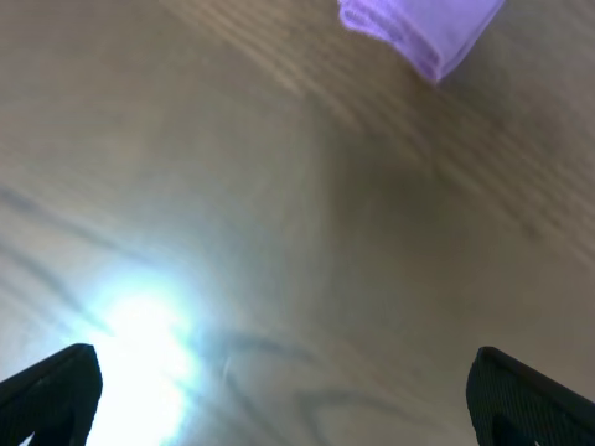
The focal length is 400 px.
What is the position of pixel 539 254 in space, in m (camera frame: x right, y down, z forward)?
(0.207, 0.027, 0.351)

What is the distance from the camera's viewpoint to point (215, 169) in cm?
32.6

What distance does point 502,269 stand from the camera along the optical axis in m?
0.348

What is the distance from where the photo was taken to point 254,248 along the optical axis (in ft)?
1.076

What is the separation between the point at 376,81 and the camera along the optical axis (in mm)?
340

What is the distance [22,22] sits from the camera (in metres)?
0.313

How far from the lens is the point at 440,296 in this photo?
13.47 inches

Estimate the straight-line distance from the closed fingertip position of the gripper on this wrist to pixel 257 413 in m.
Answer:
0.262

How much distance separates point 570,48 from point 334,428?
1.258 feet

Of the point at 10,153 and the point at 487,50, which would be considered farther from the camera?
the point at 487,50

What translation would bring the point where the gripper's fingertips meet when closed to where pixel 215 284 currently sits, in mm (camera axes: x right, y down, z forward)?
(-62, 16, 229)

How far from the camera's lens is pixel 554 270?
0.352m

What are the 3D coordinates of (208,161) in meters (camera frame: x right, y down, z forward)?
(-0.073, -0.050, 0.326)

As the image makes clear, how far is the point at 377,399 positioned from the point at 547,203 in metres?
0.221

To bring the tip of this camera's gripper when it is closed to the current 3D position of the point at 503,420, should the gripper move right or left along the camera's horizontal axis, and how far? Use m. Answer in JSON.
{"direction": "right", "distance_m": 0.047}

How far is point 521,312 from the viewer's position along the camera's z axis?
13.72 inches

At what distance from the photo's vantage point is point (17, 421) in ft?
0.217

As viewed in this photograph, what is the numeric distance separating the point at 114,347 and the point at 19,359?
0.076 meters

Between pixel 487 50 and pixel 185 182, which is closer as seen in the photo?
pixel 185 182

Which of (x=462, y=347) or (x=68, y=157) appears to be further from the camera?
(x=462, y=347)

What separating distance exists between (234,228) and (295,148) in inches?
3.26

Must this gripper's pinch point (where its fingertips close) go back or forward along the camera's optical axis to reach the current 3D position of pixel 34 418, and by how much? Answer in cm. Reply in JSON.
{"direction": "back", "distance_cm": 2.4}

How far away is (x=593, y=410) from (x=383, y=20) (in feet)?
1.002

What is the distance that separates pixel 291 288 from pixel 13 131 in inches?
10.14

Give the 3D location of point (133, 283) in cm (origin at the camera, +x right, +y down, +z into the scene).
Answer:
(-13.2, 4.8, 31.8)
